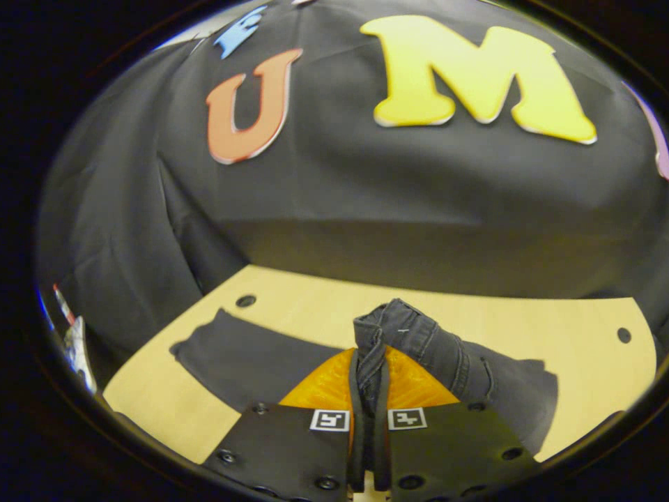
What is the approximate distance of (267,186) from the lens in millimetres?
460

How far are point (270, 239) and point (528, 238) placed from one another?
542 mm

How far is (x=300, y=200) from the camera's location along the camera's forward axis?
1.430 ft

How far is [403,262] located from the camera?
0.410 meters

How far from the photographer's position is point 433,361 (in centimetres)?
12.0

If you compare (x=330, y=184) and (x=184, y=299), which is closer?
(x=330, y=184)

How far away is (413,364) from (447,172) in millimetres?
300

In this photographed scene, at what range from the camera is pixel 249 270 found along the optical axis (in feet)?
2.152

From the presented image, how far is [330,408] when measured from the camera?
0.226 feet

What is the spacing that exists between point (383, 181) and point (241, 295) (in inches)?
17.26

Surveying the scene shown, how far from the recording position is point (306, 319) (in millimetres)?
412

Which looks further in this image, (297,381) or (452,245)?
(452,245)

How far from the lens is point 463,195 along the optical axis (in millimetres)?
291

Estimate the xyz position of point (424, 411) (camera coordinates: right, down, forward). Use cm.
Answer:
(3.0, 6.6, 5.7)

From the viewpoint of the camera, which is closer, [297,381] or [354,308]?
[297,381]

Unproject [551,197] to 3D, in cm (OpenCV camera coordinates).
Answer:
(32.4, -9.8, 21.4)

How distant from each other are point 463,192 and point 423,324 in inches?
9.88

